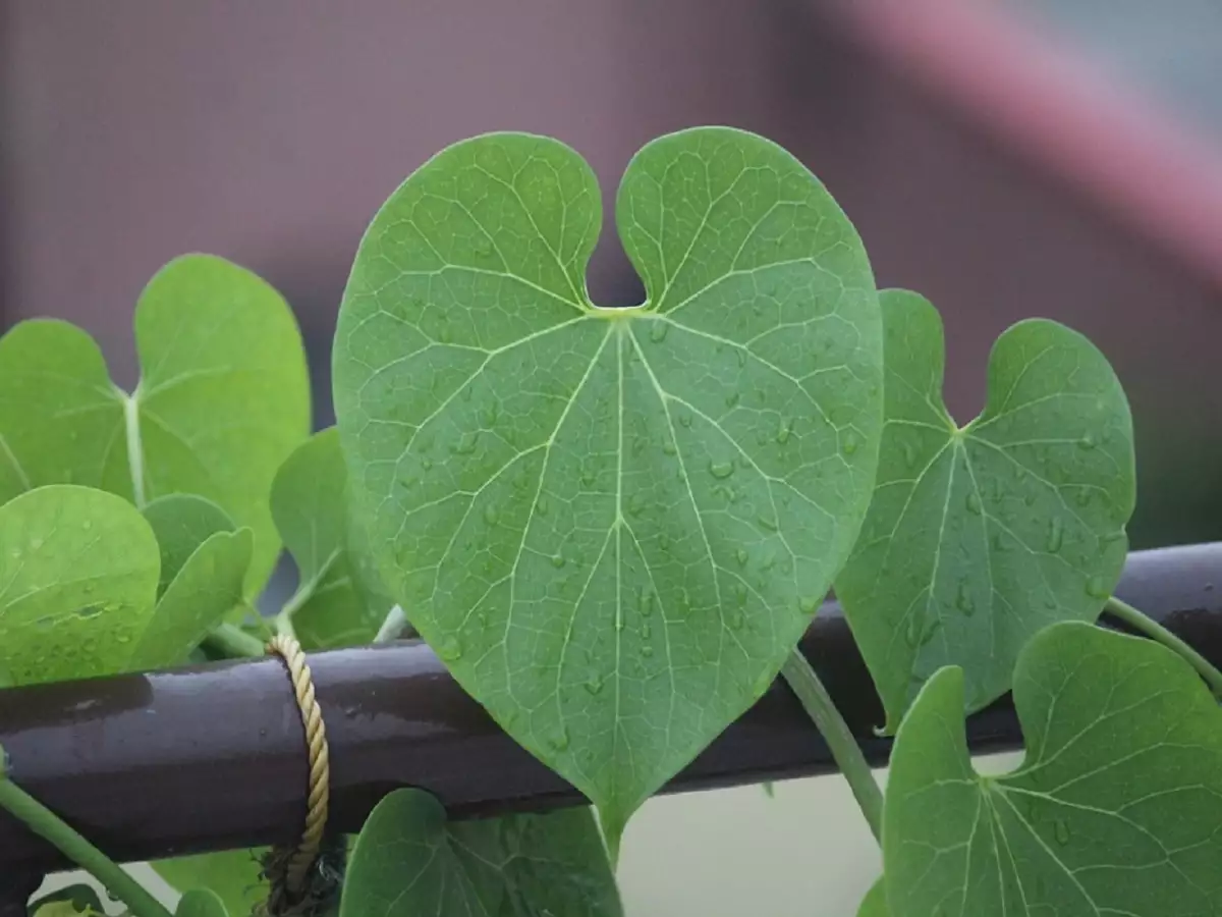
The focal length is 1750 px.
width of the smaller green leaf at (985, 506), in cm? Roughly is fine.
Close to 4 cm.
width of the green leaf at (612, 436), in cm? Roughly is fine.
Close to 8 cm.
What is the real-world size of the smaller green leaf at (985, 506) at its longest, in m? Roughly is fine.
Somewhere around 0.07 m.
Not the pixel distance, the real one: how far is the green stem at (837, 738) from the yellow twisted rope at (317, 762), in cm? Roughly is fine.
8 cm or so.
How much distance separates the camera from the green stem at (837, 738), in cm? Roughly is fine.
Roughly 29 cm.
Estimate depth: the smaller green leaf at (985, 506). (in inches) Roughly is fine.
That's 12 in.
